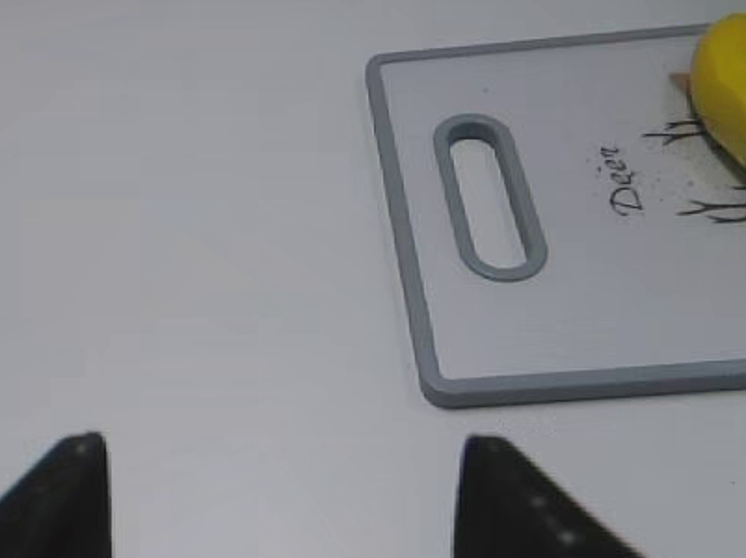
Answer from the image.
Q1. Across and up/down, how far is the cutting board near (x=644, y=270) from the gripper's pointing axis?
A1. right by 165 mm / down by 74 mm

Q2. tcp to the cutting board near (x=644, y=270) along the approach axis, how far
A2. 280 mm

